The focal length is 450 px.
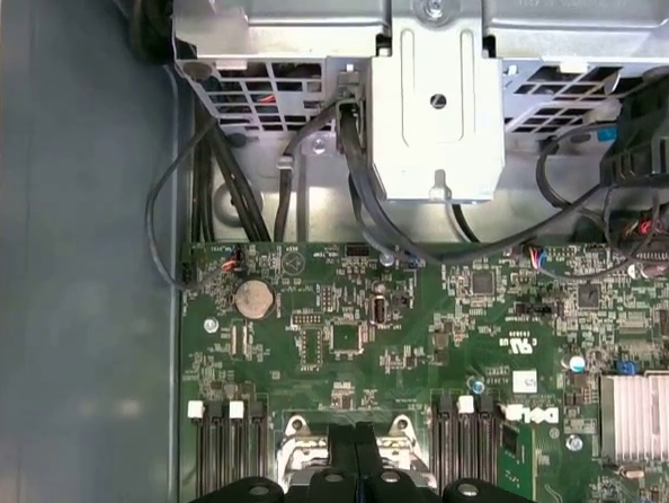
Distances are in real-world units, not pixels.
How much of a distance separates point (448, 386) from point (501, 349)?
35 mm

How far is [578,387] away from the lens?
0.24 meters

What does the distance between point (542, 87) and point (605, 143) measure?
0.10 metres

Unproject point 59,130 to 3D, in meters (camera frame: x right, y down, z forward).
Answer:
(-0.080, -0.035, 0.127)

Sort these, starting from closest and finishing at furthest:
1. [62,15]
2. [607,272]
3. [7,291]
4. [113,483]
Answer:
1. [7,291]
2. [62,15]
3. [113,483]
4. [607,272]

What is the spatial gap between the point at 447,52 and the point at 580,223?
0.15 meters

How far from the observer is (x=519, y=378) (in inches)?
9.43

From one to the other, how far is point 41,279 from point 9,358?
0.076ft

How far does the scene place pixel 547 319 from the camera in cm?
24.2

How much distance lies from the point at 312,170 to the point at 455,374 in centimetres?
13.8

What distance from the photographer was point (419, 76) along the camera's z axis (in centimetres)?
16.4

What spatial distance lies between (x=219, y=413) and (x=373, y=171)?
140 millimetres

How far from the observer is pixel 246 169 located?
26.1cm

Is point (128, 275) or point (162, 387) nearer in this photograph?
point (128, 275)

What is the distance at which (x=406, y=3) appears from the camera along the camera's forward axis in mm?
165

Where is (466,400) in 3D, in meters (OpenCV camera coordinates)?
(0.066, 0.074, 0.221)

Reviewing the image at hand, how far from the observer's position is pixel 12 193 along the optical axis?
105 millimetres

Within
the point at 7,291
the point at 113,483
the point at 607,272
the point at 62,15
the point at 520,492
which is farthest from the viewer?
the point at 607,272

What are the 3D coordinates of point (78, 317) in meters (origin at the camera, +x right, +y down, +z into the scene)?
(-0.081, 0.021, 0.139)

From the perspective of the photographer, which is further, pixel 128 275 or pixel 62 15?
pixel 128 275

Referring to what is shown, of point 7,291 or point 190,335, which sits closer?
point 7,291

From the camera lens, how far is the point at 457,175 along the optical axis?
0.16 meters

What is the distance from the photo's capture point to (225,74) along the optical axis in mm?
180
